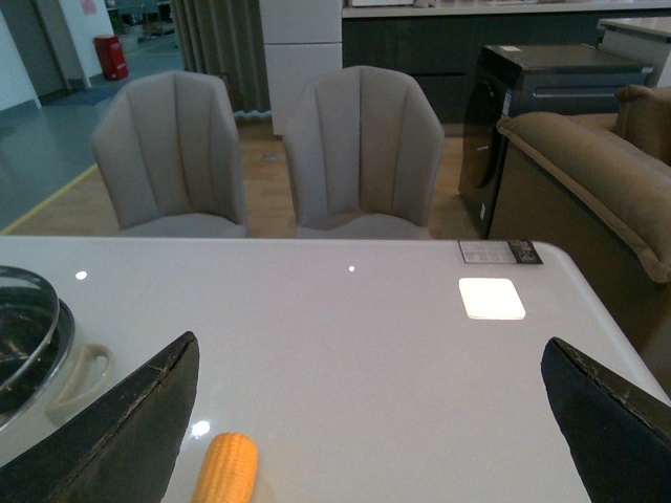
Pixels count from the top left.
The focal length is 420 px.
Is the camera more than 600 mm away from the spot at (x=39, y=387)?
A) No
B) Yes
A)
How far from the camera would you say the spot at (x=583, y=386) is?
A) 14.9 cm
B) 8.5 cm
B)
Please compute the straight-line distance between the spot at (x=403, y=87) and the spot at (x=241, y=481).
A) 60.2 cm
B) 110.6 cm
B)
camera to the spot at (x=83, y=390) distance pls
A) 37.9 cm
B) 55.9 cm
A)
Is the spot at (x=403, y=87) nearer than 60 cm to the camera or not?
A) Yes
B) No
B)
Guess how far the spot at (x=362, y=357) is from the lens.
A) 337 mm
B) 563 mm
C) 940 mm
B)
